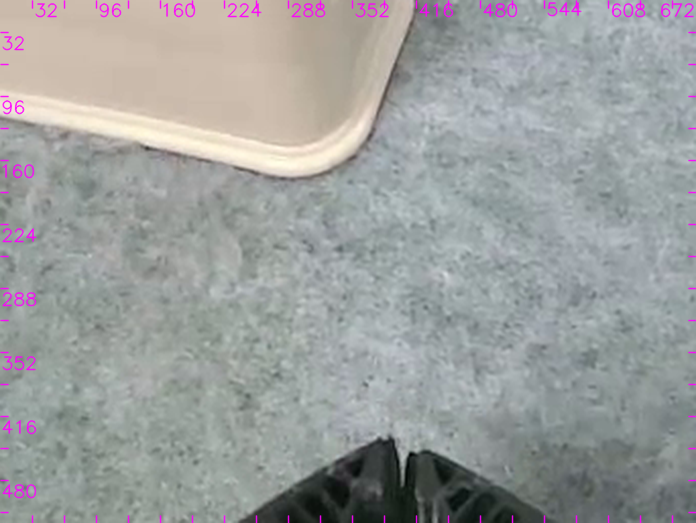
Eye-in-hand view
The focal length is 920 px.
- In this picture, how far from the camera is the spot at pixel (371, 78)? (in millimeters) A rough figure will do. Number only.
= 216
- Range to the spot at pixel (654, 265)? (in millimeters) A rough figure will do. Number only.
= 190
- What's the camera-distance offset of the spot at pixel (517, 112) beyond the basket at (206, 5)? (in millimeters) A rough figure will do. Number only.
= 37
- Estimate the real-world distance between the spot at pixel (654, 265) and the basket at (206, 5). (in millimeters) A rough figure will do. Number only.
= 104
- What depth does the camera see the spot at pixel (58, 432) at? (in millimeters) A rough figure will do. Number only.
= 187
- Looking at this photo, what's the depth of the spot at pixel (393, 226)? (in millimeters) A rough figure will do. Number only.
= 202
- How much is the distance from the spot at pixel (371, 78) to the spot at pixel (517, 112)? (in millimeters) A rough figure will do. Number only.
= 35
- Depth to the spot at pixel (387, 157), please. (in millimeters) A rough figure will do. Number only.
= 211
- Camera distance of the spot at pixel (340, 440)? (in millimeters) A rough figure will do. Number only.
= 180
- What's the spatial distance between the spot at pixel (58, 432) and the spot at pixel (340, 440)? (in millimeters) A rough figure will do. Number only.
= 55
